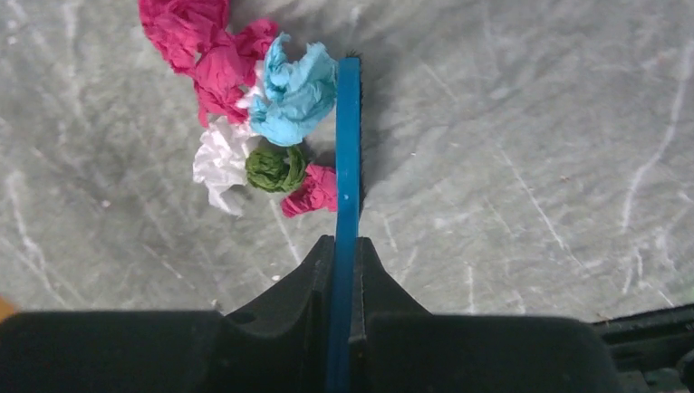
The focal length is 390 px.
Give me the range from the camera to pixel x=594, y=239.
9.2 inches
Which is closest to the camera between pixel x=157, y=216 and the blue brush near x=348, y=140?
The blue brush near x=348, y=140
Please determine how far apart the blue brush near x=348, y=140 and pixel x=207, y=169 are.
5.4 inches
